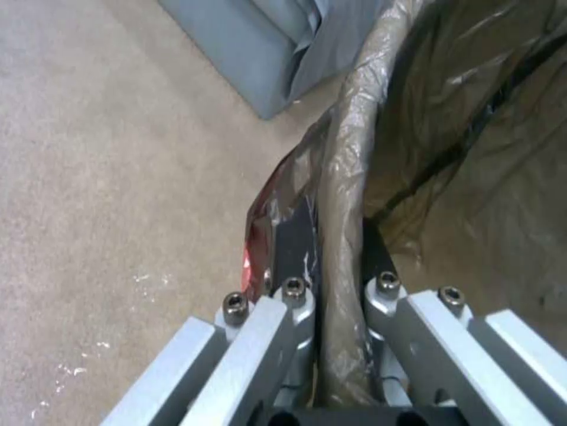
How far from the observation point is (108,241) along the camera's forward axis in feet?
1.394

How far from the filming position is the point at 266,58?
1.811ft

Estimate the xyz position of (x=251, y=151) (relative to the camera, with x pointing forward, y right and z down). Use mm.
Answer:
(607, -68, -103)

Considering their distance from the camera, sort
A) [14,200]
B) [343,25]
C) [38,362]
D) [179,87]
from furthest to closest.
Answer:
[179,87] > [343,25] > [14,200] > [38,362]

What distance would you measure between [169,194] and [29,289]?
8.10 inches

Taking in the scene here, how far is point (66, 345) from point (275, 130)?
47.5cm

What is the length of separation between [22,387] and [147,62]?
47.3 centimetres

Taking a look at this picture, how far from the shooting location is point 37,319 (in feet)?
1.164

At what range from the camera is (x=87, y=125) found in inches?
19.32

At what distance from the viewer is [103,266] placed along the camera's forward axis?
16.08 inches

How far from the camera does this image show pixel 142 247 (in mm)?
439

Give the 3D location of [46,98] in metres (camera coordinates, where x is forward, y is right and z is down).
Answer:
(0.483, -0.397, -0.151)

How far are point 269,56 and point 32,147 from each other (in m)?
0.400

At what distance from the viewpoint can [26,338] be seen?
0.343 metres

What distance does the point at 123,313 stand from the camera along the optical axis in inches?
15.46

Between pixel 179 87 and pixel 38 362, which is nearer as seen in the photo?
pixel 38 362

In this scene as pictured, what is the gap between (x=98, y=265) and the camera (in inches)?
15.98

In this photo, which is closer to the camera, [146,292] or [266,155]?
[146,292]

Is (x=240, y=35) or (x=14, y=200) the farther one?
(x=240, y=35)

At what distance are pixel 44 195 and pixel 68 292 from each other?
12.3 cm

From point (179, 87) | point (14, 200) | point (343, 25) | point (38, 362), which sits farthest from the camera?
point (179, 87)

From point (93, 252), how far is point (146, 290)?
84 millimetres

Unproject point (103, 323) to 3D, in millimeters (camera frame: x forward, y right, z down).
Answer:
(379, -237, 103)
